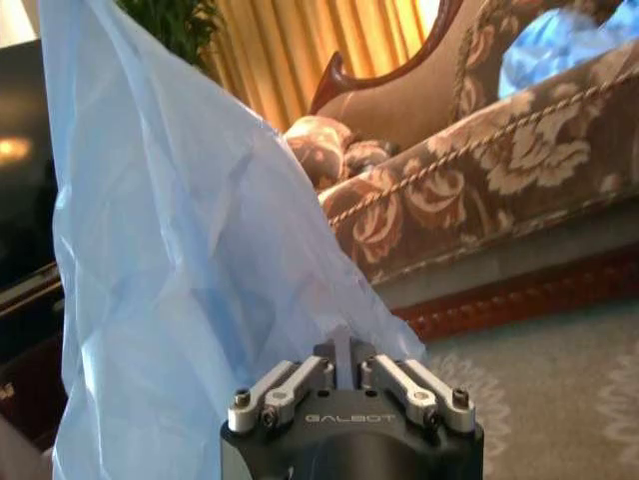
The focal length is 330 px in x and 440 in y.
### how far is the spot at (336, 92) from the spot at (287, 27) in real life
[a] 60.8 cm
[b] 41.0 cm
[c] 90.0 cm
[d] 27.7 cm
[c] 90.0 cm

### From this vantage point, how far off is the spot at (287, 27)?
[a] 238.1 cm
[b] 358.8 cm
[a] 238.1 cm

### What's the range from the camera to the spot at (407, 206)?
[a] 79.7 cm
[b] 41.9 cm
[a] 79.7 cm

### How far away from the viewer does the spot at (614, 117) sit?
[a] 115.2 cm
[b] 33.4 cm
[c] 18.0 cm
[d] 62.0 cm
[d] 62.0 cm

